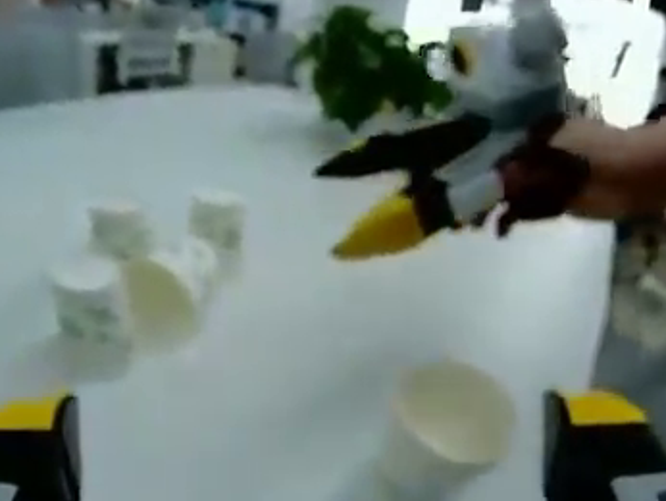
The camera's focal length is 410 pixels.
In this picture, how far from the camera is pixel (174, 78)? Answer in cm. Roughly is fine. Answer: 265 cm
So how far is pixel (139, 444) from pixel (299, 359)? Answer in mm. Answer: 151 mm
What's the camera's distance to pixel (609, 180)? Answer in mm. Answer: 213 mm
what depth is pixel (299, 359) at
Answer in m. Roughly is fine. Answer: 0.34 m
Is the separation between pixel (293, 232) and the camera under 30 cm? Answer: no
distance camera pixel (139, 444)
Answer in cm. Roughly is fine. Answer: 23 cm
